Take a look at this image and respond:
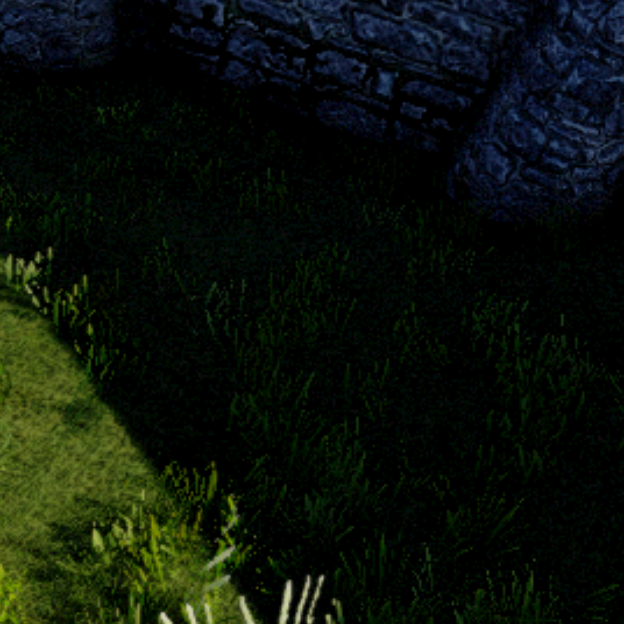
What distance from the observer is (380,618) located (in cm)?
542

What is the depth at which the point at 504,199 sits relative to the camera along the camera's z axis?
10025mm

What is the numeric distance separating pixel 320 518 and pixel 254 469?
653 mm

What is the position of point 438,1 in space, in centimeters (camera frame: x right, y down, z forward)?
(183, -445, 1003)

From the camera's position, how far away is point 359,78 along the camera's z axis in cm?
1138

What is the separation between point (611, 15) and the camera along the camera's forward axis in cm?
836

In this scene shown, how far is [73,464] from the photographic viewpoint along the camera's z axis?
6103 mm

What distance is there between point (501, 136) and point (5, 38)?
7.21 metres

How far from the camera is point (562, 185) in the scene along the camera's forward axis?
9.62m

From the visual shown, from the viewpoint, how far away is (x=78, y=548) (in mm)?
5601

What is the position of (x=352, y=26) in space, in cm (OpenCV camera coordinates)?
(64, -432, 1076)

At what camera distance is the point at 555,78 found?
9035 millimetres

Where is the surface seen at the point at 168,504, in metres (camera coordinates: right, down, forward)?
(-1.03, 1.39, 5.90)

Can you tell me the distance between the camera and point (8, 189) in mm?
9296
